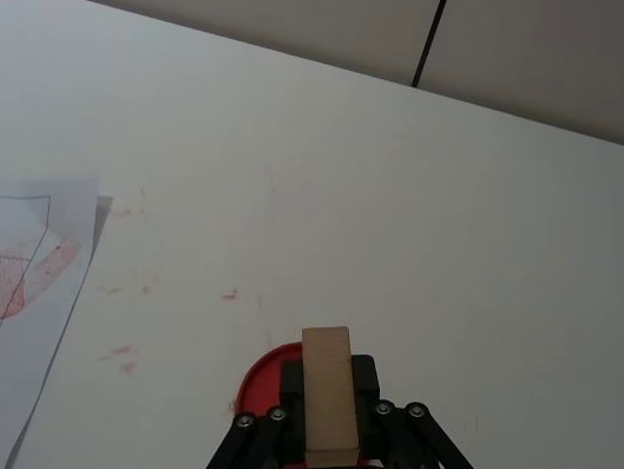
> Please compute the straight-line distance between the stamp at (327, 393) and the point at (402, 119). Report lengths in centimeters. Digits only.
24.6
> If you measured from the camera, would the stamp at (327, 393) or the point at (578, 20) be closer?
stamp at (327, 393)
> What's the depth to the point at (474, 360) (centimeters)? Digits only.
24.6
